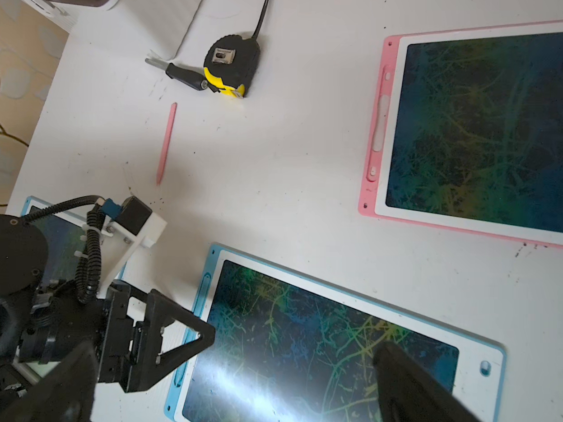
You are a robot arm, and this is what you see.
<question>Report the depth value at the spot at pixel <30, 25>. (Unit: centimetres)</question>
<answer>53.3 centimetres.</answer>
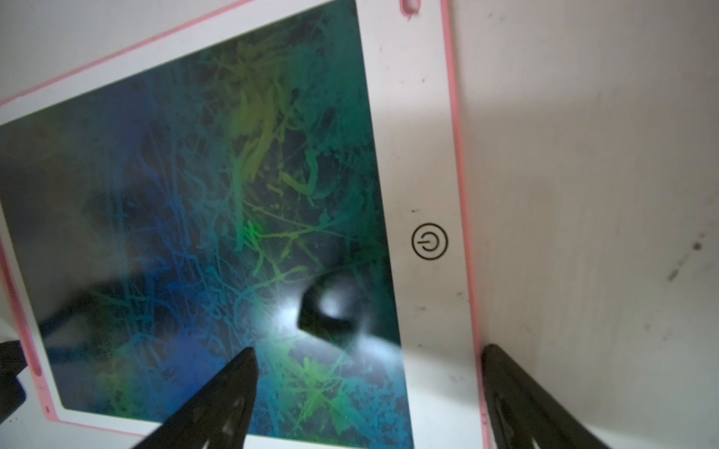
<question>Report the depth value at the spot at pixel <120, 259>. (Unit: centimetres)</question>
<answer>13.1 centimetres.</answer>
